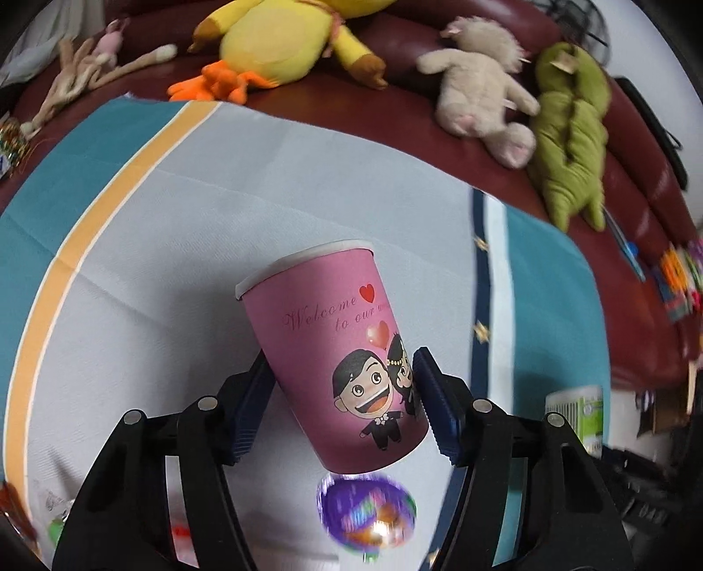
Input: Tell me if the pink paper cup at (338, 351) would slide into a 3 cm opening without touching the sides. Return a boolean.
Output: false
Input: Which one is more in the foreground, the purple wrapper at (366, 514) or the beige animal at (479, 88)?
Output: the purple wrapper
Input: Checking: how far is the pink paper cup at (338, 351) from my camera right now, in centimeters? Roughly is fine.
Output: ~8 cm
